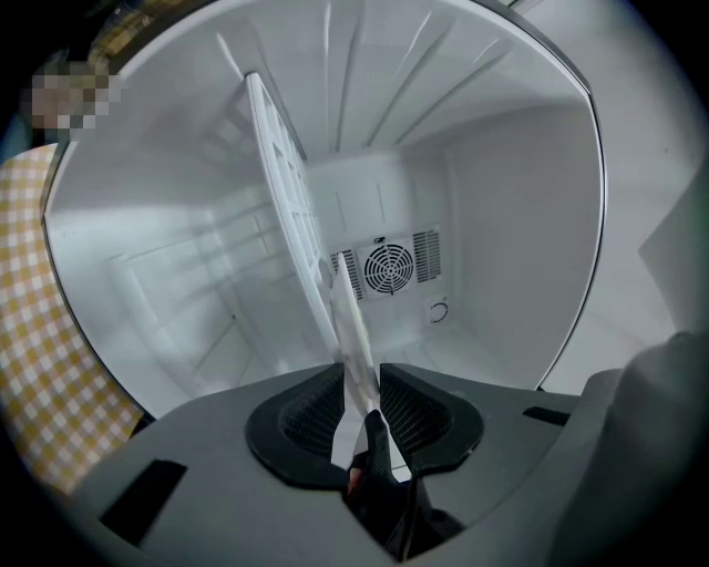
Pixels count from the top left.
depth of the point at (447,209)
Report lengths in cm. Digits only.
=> 24.3
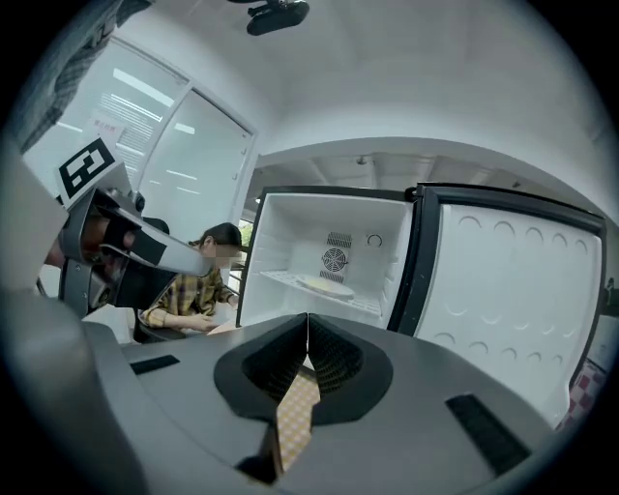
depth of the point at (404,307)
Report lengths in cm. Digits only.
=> 19.6
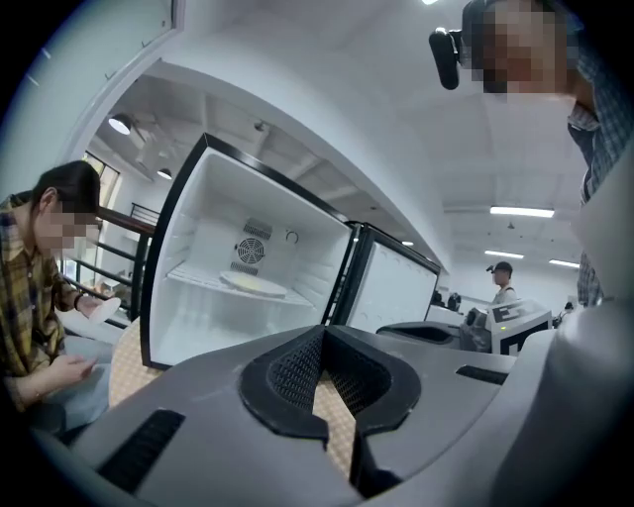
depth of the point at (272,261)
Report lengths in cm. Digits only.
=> 49.7
